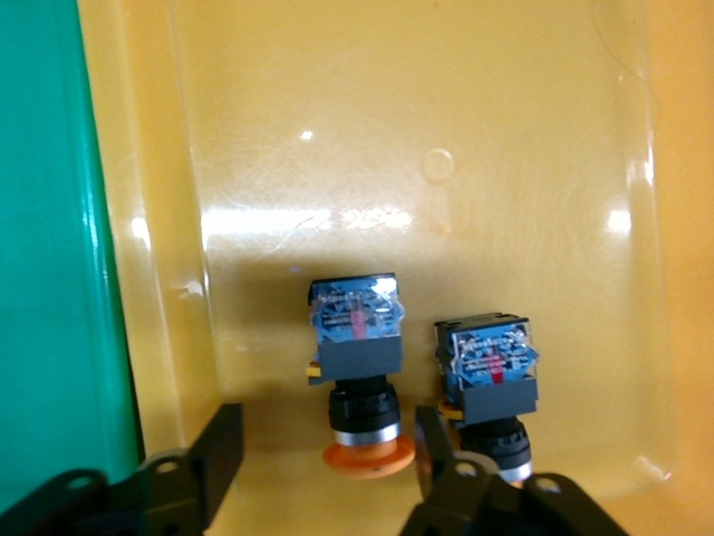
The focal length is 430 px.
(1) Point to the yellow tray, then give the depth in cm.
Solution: column 424, row 168, 20cm
